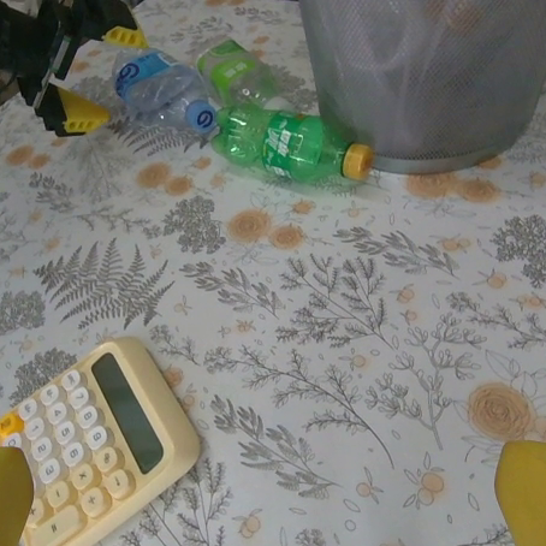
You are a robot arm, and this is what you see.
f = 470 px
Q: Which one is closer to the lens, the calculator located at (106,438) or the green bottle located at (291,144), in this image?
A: calculator
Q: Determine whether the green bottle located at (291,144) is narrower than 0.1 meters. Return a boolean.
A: True
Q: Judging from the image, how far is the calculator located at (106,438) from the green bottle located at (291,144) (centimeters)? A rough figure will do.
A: 29
